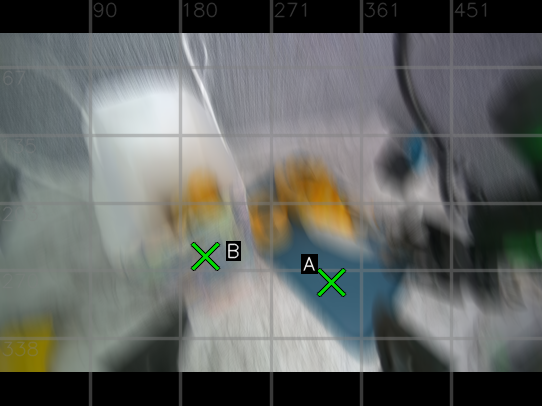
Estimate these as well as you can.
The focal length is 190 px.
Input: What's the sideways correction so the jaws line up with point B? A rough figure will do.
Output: left by 8 cm
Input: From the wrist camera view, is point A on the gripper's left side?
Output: nope
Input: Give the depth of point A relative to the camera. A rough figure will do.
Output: about 40 cm
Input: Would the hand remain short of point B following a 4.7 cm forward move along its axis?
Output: yep
